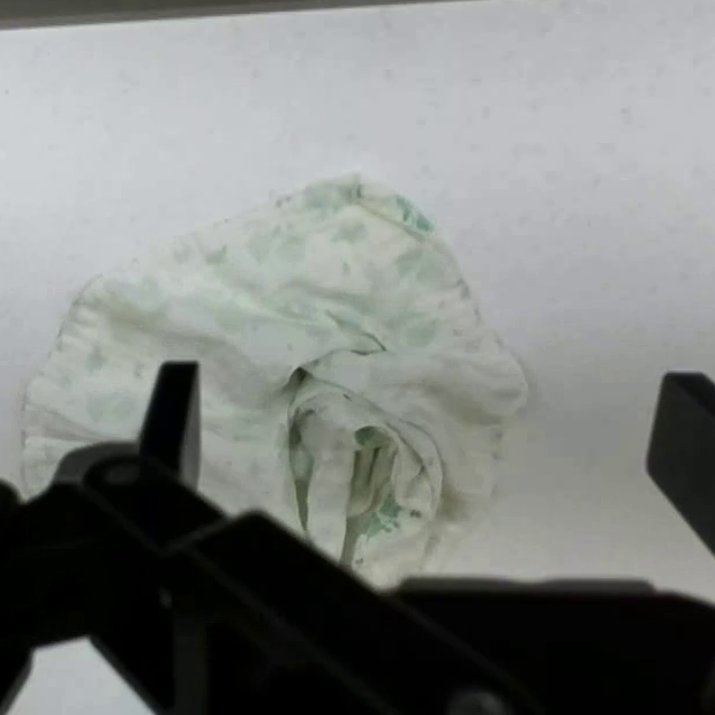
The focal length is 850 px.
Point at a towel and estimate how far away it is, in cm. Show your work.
Position in the image: (270, 310)
Edge pixels: (72, 303), (511, 419)
Apparent size = sqrt((511 - 72)**2 + (419 - 303)**2) = 454 px
Real size ~ 22.3 cm
Depth = focal length * real size / apparent size = 850 * 22.3 / 454 = 41.8 cm
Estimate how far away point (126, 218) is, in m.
0.387
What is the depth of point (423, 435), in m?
0.414
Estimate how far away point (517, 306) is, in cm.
39.8
